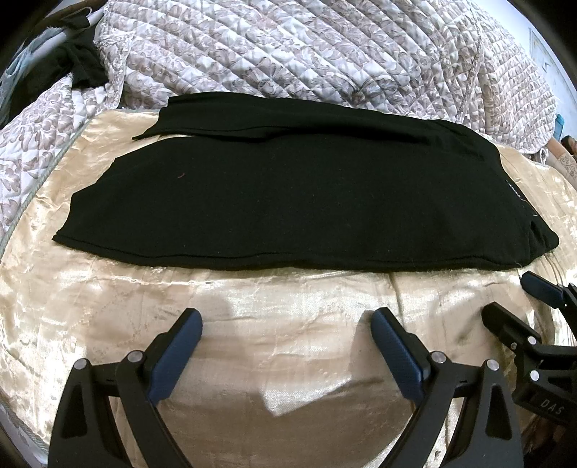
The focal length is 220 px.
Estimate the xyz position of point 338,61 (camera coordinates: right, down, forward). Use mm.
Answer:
(96, -337, 286)

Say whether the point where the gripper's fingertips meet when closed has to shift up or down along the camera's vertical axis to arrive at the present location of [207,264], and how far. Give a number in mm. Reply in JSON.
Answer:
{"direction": "up", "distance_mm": 25}

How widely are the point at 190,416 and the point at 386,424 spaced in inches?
3.54

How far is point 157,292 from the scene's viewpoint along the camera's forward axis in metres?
0.117

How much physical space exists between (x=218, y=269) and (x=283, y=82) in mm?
356

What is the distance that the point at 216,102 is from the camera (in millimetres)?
275

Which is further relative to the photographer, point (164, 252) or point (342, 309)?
point (164, 252)

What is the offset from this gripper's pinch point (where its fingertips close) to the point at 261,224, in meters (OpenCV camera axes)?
(-0.015, -0.050, 0.013)

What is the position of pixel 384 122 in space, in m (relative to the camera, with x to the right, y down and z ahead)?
(0.128, -0.161, 0.233)

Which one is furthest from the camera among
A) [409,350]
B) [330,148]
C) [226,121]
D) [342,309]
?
[226,121]

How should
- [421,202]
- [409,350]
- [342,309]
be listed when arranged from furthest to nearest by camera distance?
1. [421,202]
2. [342,309]
3. [409,350]

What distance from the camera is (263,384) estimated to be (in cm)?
8.6

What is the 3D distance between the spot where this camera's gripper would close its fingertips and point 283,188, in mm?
90

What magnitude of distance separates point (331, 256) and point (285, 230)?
3.4 centimetres

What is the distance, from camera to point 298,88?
31.9cm

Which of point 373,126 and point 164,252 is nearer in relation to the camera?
point 164,252

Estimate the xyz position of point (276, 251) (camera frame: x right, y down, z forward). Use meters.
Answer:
(-0.005, 0.003, 0.127)

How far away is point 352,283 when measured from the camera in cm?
11.9

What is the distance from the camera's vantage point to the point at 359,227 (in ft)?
0.452

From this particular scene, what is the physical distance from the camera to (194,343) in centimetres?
9.3

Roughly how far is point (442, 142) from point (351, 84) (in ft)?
0.638

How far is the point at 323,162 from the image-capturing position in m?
0.191

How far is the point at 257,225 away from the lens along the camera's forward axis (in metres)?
0.144

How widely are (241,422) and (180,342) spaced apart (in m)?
0.045

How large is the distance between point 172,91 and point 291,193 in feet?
1.147

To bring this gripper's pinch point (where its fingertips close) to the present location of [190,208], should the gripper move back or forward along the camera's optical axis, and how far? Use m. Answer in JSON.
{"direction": "forward", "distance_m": 0.027}

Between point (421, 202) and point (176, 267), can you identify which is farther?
point (421, 202)
